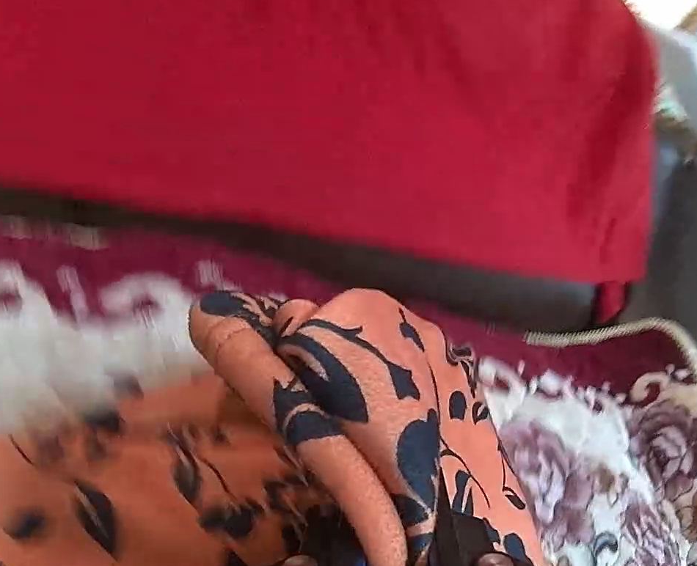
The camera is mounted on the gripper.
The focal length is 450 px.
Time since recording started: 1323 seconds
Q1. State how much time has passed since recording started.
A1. 1323 seconds

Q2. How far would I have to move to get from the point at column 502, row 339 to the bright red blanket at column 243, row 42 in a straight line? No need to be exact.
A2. 40cm

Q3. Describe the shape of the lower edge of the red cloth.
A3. Nearly straight, sloping slightly down to the right

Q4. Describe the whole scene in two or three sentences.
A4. A bunched-up orange fabric with a dark leaf print is in the foreground, close to the dark tips of a gripper. Behind it, a plain bright red cloth hangs over something dark. A floral carpet in white, purple and maroon lies underneath, and part of the view is blurred.

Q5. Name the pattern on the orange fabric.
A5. Dark navy leaves and vines

